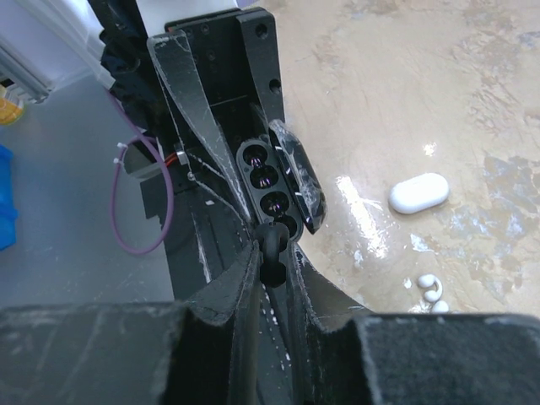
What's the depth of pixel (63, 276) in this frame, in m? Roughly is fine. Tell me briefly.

From the viewpoint of this photo, pixel (63, 276) is 0.46 m away.

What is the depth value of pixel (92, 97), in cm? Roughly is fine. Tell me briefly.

The range from the camera to pixel (92, 97) is 61 cm.

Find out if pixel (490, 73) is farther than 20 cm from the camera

Yes

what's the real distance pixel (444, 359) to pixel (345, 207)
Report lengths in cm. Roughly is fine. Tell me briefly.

Pixel (444, 359) and pixel (345, 207) are 39 cm apart.

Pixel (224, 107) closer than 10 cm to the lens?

No

